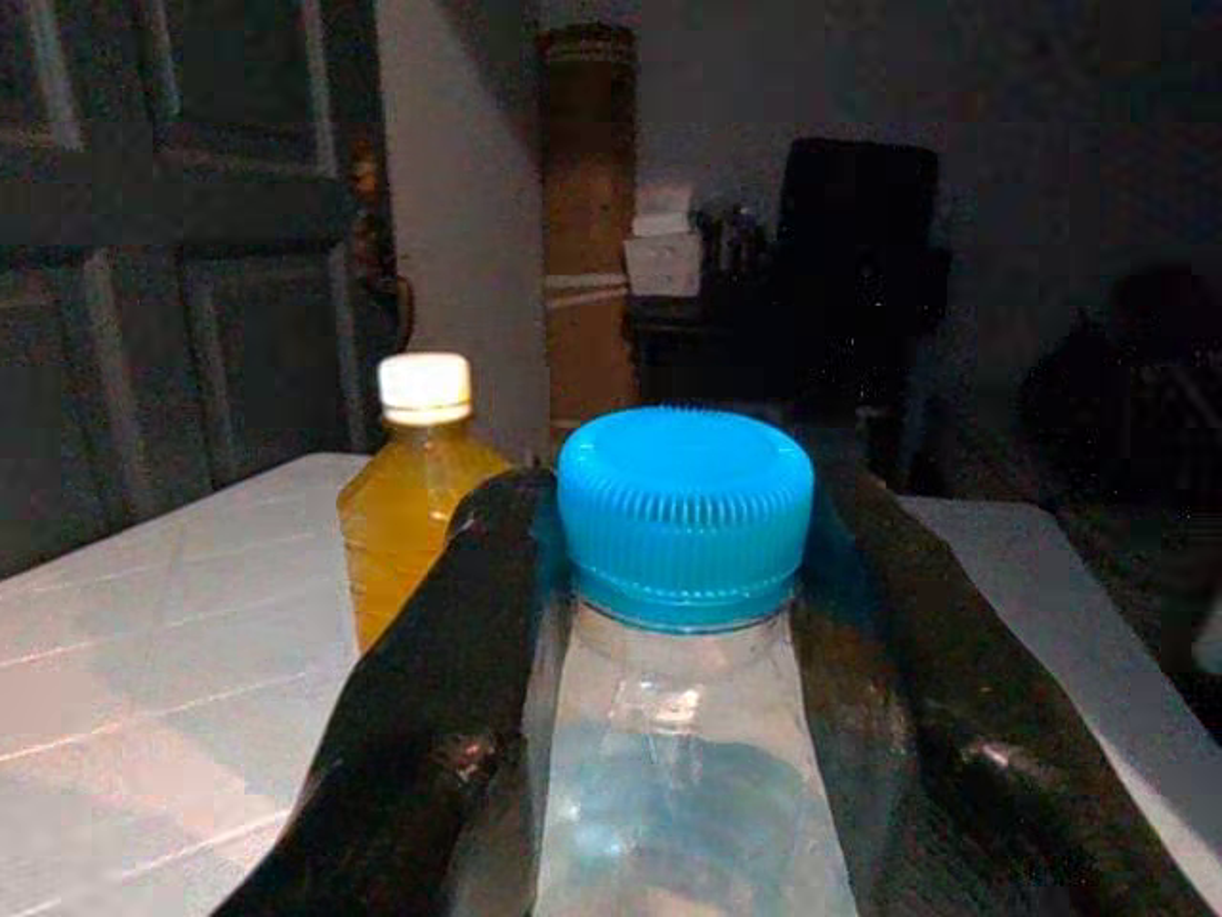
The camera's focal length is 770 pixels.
If the camera may only move in a straight line, which of the blue cap at (684,505) or the bottle at (396,507) is the shorter trip to bump?
The blue cap
If your gaze crosses the photo side to side and lands on the bottle at (396,507) earlier than the blue cap at (684,505), which edge is it heading toward, left or right?
Right
To tow the bottle at (396,507) farther from the blue cap at (684,505), which way should the robot drag it, right or left?
Left
